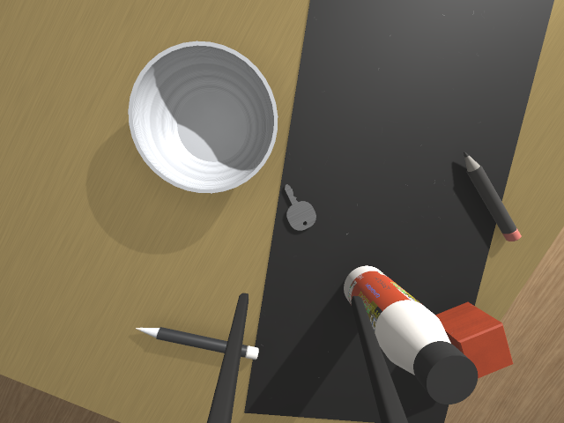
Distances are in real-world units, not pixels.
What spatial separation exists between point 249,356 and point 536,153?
34.8 centimetres

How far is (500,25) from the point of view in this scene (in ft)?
0.824

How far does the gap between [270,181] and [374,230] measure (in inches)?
4.42

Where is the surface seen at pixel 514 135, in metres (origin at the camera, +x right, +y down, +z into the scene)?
(0.227, -0.075, 0.267)

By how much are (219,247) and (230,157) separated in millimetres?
85

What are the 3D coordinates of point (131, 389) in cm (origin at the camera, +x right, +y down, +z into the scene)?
(-15.0, 17.9, 27.2)

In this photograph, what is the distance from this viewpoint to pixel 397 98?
0.253 m

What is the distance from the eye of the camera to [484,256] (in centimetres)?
28.2

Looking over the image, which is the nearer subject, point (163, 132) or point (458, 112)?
point (163, 132)

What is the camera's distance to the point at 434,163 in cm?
26.4

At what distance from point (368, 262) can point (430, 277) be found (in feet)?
0.224

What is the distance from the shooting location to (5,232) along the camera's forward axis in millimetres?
243

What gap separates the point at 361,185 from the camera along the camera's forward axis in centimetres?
26.1

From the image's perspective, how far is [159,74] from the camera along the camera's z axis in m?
0.212

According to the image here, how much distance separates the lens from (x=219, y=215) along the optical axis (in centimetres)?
25.6

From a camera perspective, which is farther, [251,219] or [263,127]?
[251,219]
